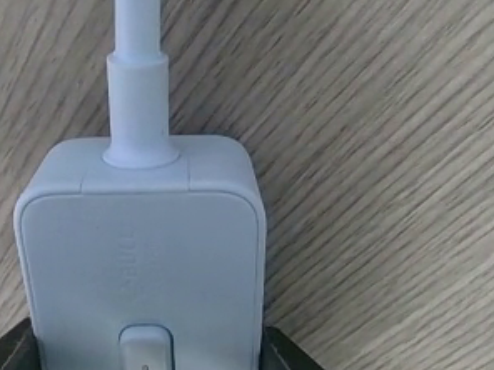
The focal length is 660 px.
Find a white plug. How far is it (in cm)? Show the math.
Position in the image: (139, 230)
Endpoints: (17, 239), (264, 239)
Apparent size = 264 - 17 = 247 px
Physical size ≈ 4.3 cm
Depth = focal length × physical size / apparent size = 660 × 4.3 / 247 = 11.5 cm
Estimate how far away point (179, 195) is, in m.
0.109
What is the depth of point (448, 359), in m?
0.142
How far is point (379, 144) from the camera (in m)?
0.122
